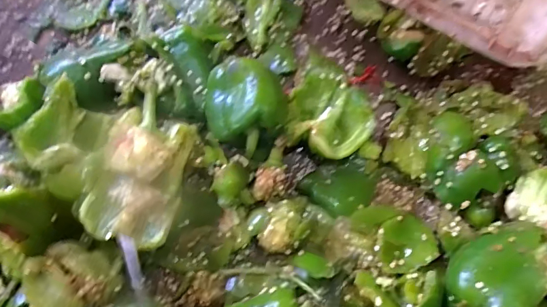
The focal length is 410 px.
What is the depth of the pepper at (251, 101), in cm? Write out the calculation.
Edges: (247, 57), (247, 157)
True size ≈ 8.9 cm
Apparent size = 157 - 57 = 100 px
Distance from the camera = focal length * true size / apparent size = 410 * 8.9 / 100 = 36.5 cm
